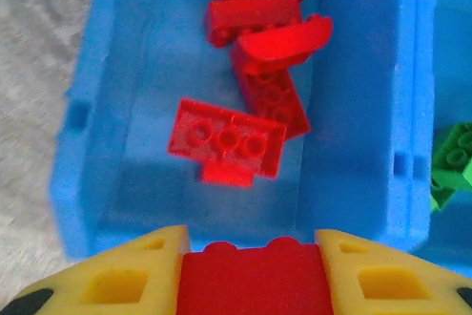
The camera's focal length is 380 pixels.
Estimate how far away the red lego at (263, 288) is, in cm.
6.6
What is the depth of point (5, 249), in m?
0.23
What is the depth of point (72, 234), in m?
0.16
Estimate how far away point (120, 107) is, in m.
0.21
